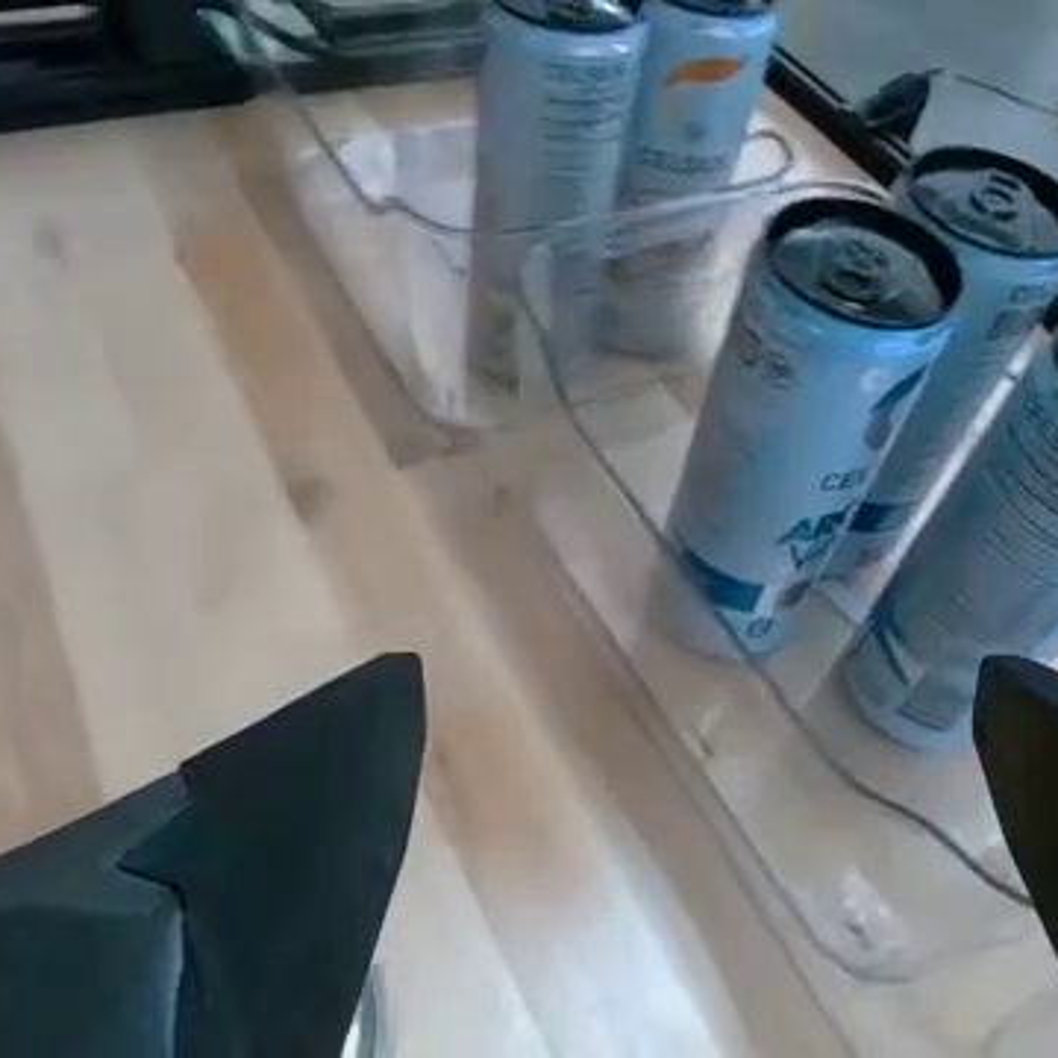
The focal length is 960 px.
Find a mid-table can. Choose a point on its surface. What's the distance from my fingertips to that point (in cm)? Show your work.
Where the fingertips would meet: at (701, 700), depth ~ 10.9 cm
Mid-table can: at (559, 63), depth ~ 30.8 cm
Ahead = object depth - fingertip depth = 30.8 - 10.9 = 19.9 cm
Right of the fingertips ~ -2.6 cm
Down from the fingertips ~ -17.2 cm
Distance = sqrt(ahead**2 + right**2 + down**2) = sqrt(19.9**2 + (-2.6)**2 + (-17.2)**2) = 26.4 cm
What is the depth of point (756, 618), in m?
0.326
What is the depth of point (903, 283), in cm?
24.2
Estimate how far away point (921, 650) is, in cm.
30.3
